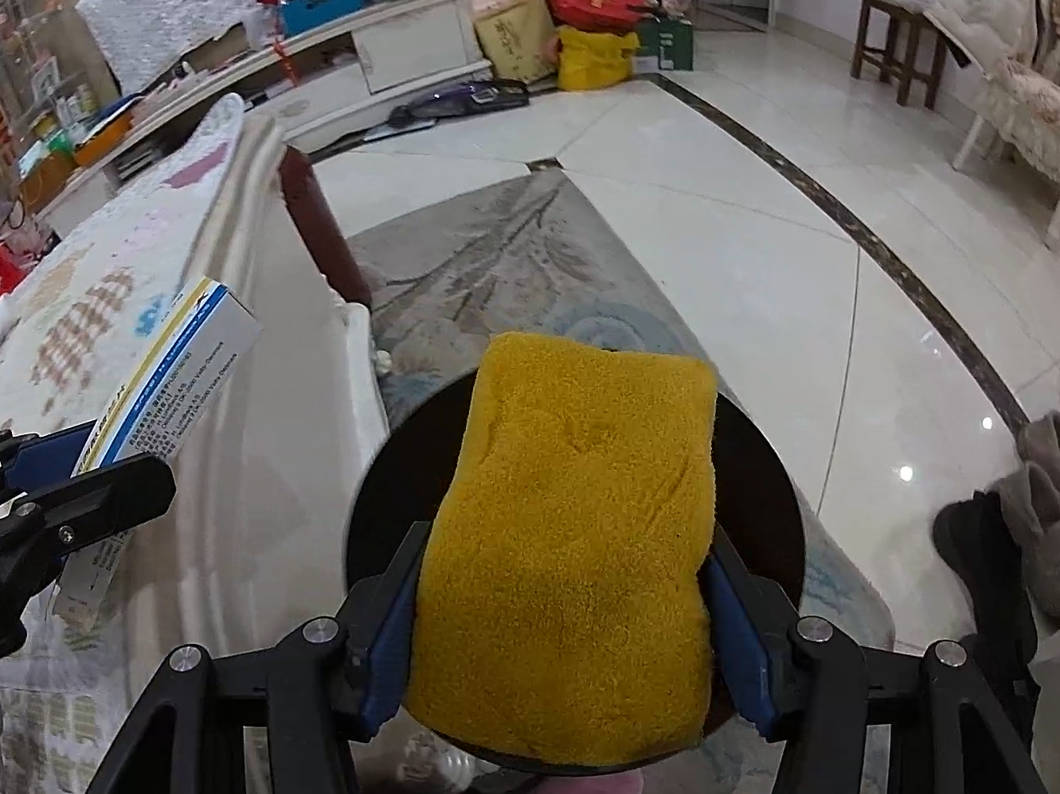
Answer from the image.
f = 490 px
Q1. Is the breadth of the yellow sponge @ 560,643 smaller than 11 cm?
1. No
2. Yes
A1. 2

